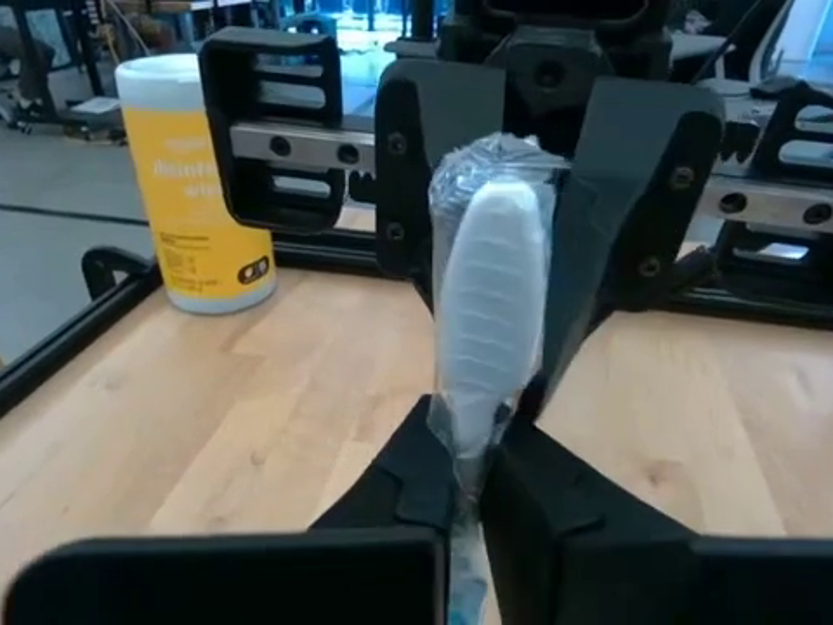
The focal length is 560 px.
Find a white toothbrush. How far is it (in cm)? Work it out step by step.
Location: (495, 275)
Endpoints: (482, 455), (500, 183)
Span in pixels = sqrt((500 - 482)**2 + (455 - 183)**2) = 273 px
Actual span ~ 4.1 cm
Distance from the camera = focal length * actual span / span in pixels = 560 * 4.1 / 273 = 8.4 cm
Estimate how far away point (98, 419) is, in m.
0.408
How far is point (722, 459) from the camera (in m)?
0.382
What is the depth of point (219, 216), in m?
0.479
